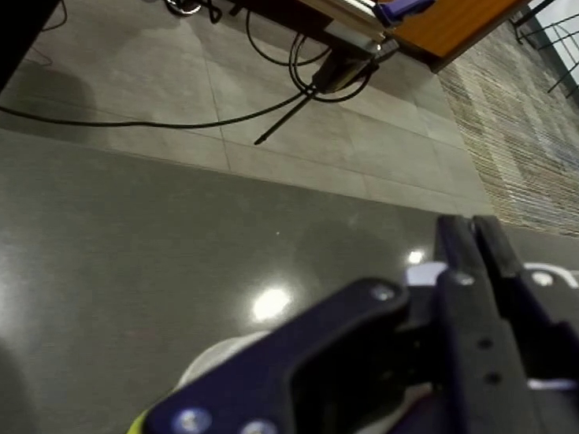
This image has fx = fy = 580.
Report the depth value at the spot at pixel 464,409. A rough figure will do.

77 mm.

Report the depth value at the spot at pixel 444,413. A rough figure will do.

86 mm.

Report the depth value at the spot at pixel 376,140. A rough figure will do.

2234 mm.

